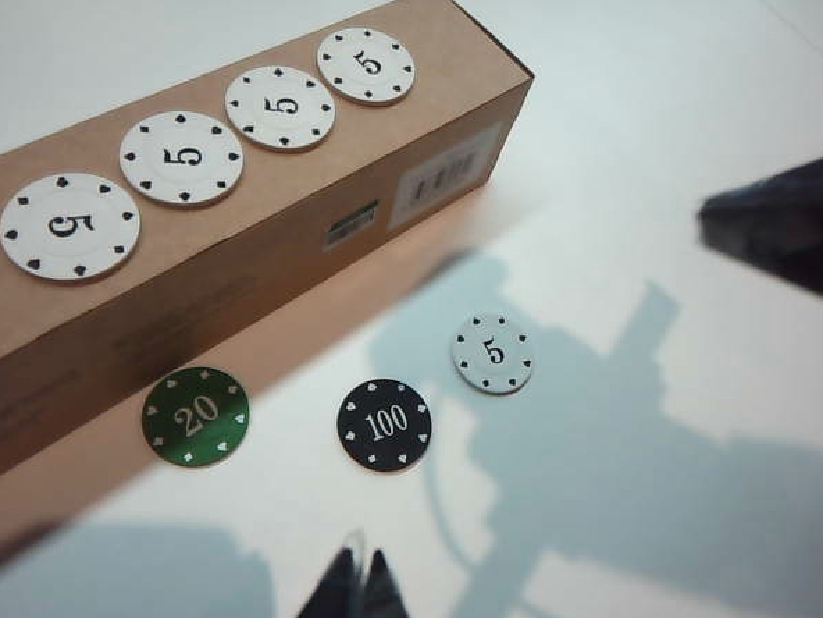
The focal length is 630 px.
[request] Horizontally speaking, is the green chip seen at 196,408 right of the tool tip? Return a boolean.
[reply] False
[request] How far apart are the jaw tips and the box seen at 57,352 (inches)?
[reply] 5 inches
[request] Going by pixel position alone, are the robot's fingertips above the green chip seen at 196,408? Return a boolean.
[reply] False
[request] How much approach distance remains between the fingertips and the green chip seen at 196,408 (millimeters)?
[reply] 130 millimeters
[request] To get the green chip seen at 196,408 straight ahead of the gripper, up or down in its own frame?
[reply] Down
